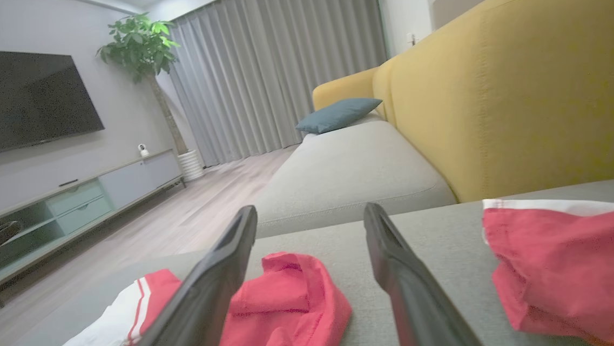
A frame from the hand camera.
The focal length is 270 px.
(1) Does the camera see the garment seen at (285, 300) from a shorter distance than the surface at (117, 2)? Answer yes or no.
Solution: yes
(2) For the surface at (198, 20) and the surface at (377, 113), which is farther from the camera?
Solution: the surface at (198, 20)
(3) depth of the surface at (308, 51)
Solution: roughly 11.7 ft
(4) Range to the surface at (279, 124)?
Solution: roughly 12.8 ft
(5) Would you say the surface at (216, 44) lies more than 25 ft from where the camera is? Answer yes or no.
Solution: no
